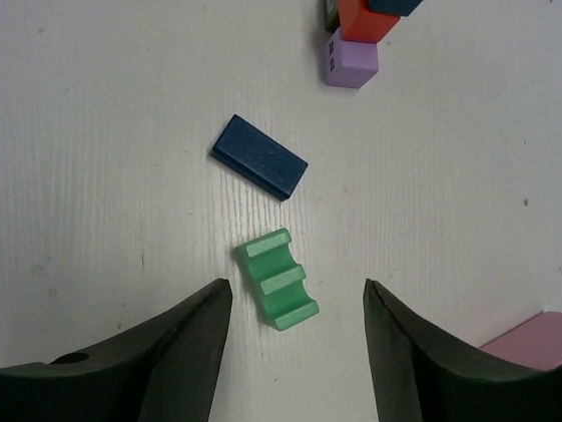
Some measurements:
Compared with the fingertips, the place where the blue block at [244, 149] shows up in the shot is higher.
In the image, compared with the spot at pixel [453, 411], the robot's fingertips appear higher.
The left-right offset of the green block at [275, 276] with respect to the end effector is 0.017 m to the left.
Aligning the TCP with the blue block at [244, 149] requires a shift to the left.
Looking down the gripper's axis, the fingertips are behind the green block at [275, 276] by 0.058 m.
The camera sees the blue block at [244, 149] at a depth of 0.258 m.
